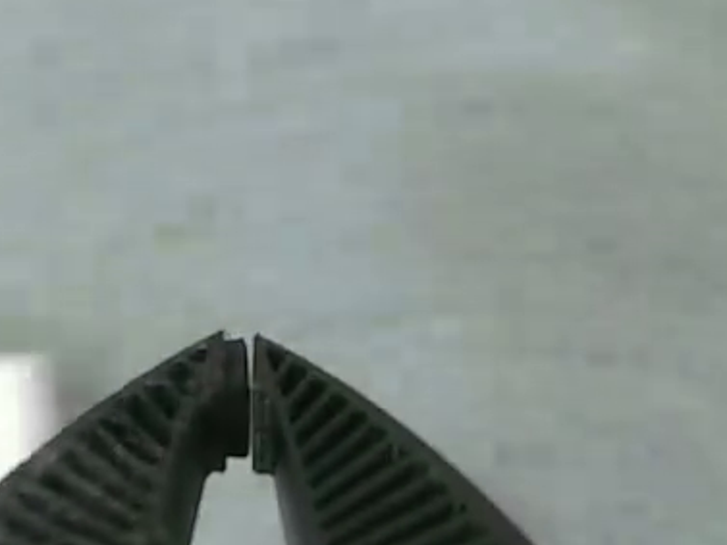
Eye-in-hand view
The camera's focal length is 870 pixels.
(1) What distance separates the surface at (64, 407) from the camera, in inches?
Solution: 8.1
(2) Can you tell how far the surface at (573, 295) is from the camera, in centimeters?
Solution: 23.3
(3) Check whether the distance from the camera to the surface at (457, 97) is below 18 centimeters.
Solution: No
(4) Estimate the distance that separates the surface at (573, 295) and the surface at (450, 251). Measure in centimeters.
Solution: 3.5
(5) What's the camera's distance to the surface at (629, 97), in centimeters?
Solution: 23.6
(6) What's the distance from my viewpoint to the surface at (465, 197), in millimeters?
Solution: 227
